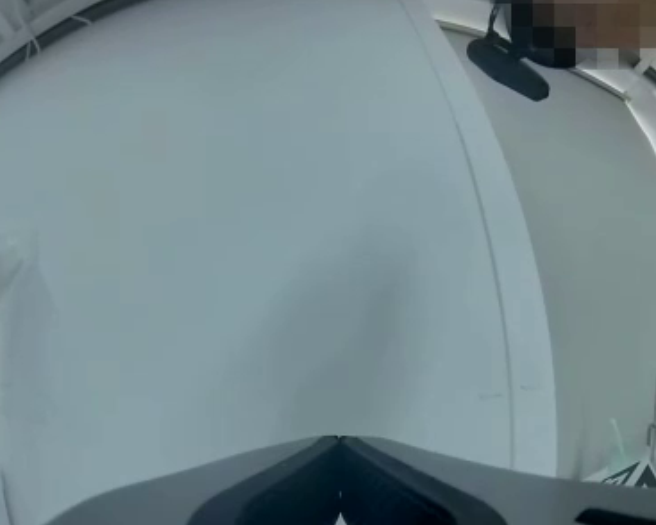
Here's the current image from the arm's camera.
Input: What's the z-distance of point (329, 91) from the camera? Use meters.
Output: 0.554 meters
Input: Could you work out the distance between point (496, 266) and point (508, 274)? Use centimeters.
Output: 2.6 centimeters
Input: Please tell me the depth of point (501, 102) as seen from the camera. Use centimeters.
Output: 83.8 centimeters
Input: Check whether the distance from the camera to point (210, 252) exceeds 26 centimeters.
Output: yes
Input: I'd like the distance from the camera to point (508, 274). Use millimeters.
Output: 400 millimeters
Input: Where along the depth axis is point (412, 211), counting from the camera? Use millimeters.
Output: 439 millimeters
